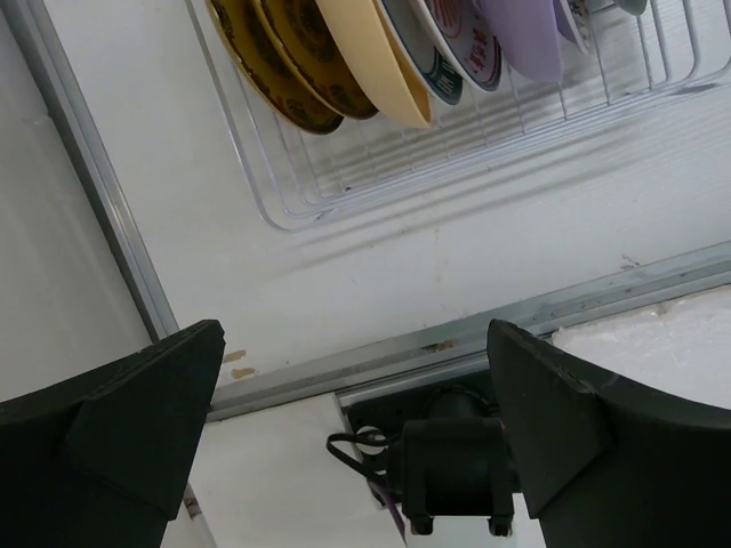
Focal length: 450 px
Question: distance from camera to the dish rack seen at (299, 203)?
Answer: 396 mm

Question: Give me the range from the camera to the surface at (466, 119).
Answer: 356 mm

Question: What's the camera's distance to the surface at (547, 311)?
Answer: 378 mm

Question: does the camera sit more than 340 mm from the surface at (283, 419)
(yes/no)
Answer: yes

